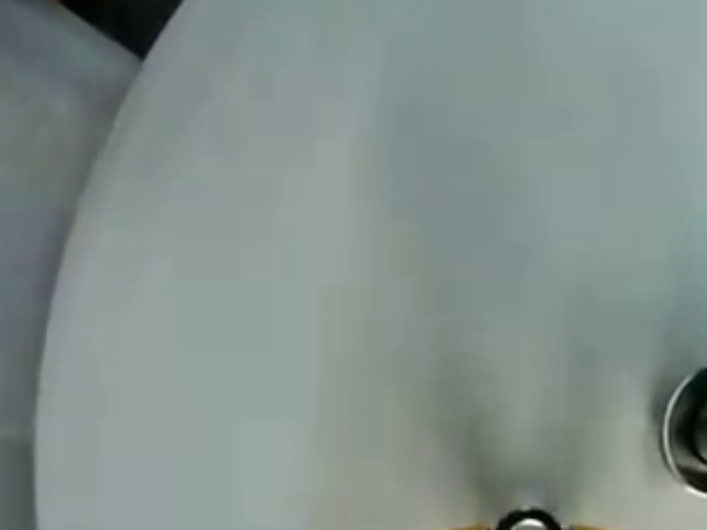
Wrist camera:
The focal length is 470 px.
Operator: What's the depth to point [681, 466] in meters?
Robot: 0.087 meters.
Operator: If you measured straight from point [260, 471] to point [242, 318] with a ruler, what would you get in meters?
Robot: 0.050 meters.
Operator: How far from the camera would you say point [171, 187] is in meters?
Robot: 0.195 meters.
Operator: Give the depth of point [242, 318] relative to the camera. Use meters.
Robot: 0.158 meters.
Operator: How far away from the viewer does point [683, 180] sit in meters?
Robot: 0.129 meters.
Operator: What's the camera's distance to point [340, 74] in meters?
Robot: 0.189 meters.
